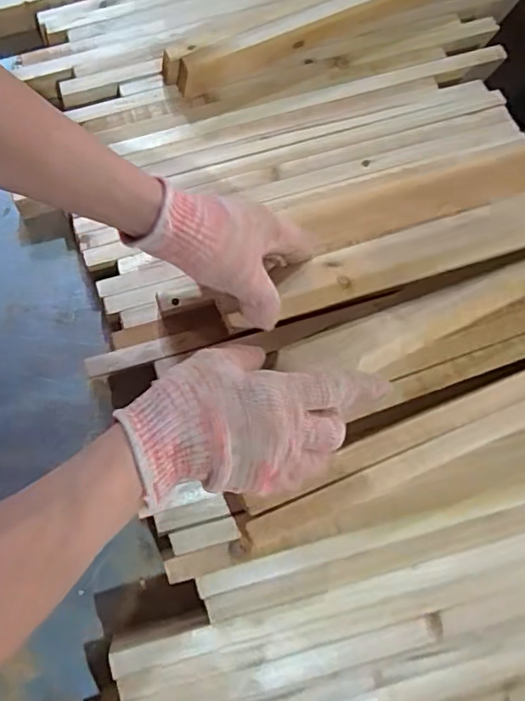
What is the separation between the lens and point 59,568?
1.008 feet

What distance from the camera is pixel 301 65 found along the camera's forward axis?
586mm

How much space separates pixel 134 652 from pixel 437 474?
1.000 feet

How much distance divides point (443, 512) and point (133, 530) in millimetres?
277

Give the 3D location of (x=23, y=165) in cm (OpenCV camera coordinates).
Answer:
(-15.7, -12.3, 29.8)

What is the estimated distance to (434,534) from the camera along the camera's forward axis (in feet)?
1.779

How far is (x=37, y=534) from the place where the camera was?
0.307 meters

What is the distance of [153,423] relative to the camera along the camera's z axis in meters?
0.357

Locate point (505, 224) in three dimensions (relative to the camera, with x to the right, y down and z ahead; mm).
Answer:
(190, -116, 494)

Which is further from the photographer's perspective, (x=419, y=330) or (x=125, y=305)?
(x=125, y=305)

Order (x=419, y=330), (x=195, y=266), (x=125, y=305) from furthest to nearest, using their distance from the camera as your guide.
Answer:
1. (x=125, y=305)
2. (x=419, y=330)
3. (x=195, y=266)

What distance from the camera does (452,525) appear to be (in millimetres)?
547

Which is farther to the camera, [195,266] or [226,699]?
[226,699]

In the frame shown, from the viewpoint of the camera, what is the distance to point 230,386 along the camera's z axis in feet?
1.211

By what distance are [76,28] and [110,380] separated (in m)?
0.422

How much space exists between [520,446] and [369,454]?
0.518 feet

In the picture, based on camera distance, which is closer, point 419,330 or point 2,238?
point 419,330

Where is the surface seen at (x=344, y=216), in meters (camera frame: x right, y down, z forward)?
(0.073, -0.145, 0.554)

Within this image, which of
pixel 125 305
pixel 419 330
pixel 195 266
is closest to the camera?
pixel 195 266

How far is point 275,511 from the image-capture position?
46.6 cm

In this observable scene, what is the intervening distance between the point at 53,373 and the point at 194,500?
7.47 inches

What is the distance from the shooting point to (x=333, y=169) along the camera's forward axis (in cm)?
57.7

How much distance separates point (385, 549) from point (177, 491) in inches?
7.18
